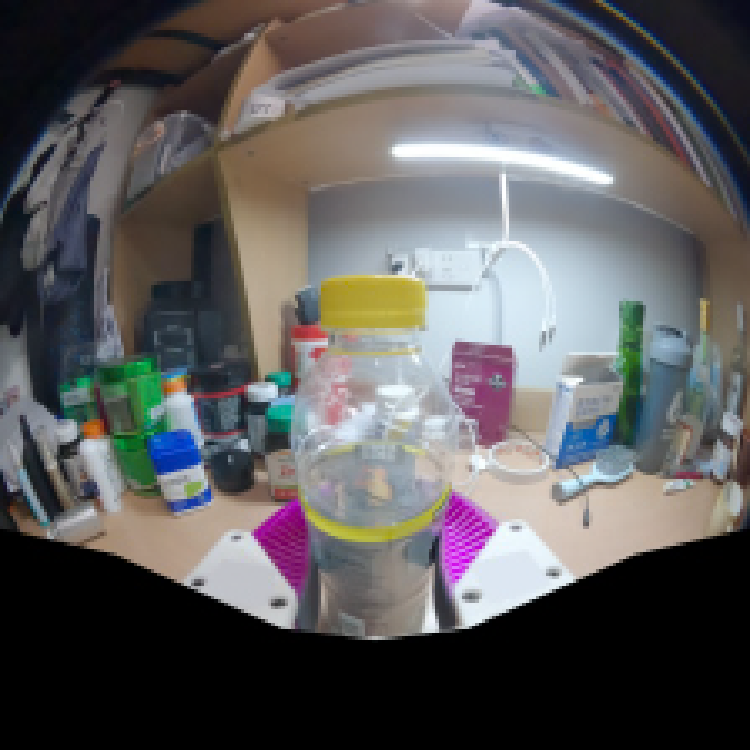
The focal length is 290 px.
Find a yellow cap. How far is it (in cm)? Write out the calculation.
Location: (346, 299)
Edge pixels: (323, 301), (423, 301)
Size in the image = 423 − 323 = 100 px
Physical size ≈ 2.9 cm
Distance from the camera = focal length × physical size / size in the image = 290 × 2.9 / 100 = 8.4 cm
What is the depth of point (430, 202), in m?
0.54
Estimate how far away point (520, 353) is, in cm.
58.0
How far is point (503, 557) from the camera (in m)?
0.07
